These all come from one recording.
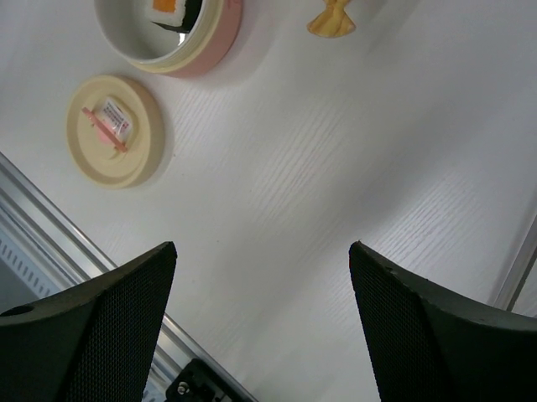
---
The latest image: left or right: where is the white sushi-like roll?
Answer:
left
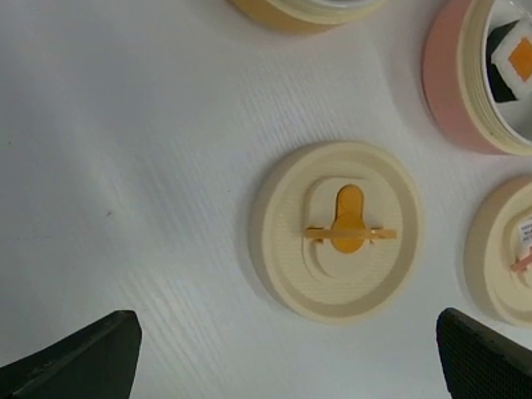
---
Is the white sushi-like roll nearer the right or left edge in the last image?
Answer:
right
